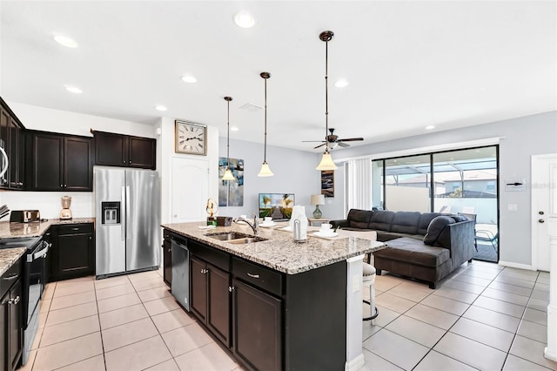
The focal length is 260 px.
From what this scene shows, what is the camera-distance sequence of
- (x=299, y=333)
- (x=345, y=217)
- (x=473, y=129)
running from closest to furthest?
(x=299, y=333)
(x=473, y=129)
(x=345, y=217)

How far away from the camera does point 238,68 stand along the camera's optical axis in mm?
2773

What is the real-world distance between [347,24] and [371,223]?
16.4 feet

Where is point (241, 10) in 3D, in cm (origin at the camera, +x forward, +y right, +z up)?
(190, -27, 129)

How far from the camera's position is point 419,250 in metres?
3.85

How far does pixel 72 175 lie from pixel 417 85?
17.1ft

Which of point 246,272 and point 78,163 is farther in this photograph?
point 78,163

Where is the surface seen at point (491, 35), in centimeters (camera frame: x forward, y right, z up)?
(220, 182, 128)

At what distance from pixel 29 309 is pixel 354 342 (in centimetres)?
261

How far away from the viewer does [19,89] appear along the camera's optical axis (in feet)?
10.9

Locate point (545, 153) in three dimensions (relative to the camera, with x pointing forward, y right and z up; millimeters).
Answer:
(4301, 4444, 529)

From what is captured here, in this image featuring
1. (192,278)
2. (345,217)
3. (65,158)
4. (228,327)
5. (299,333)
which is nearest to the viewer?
(299,333)

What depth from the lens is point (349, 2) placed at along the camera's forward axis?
182 centimetres

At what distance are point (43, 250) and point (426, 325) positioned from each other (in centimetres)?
388

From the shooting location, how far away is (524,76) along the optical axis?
2975 mm

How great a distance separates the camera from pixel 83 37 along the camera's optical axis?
2.24 metres

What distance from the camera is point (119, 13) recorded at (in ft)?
6.40

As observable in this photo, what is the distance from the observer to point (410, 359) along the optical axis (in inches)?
81.7

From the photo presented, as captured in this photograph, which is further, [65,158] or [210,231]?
[65,158]

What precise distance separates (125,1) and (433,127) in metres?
5.40

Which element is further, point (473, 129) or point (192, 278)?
point (473, 129)

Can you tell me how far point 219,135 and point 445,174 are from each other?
5.14m

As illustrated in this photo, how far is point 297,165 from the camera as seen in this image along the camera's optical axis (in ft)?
25.1
